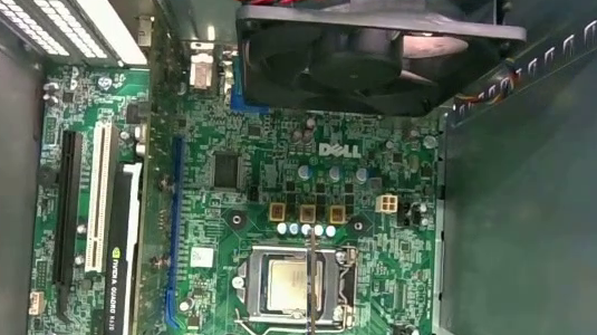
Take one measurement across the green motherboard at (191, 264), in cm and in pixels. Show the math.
Actual span ≈ 24.2 cm
Endpoints: (34, 250), (431, 287)
Span in pixels = √((431 - 34)² + (287 - 250)²) = 399 px
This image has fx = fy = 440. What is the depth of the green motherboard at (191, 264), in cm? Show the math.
Depth = focal length · actual span / span in pixels = 440 · 24.2 / 399 = 26.7 cm
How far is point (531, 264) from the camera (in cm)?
19.3
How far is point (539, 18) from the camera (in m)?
0.180
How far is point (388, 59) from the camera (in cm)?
16.6
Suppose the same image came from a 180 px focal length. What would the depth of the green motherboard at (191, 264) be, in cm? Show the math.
Depth = focal length · actual span / span in pixels = 180 · 24.2 / 399 = 10.9 cm
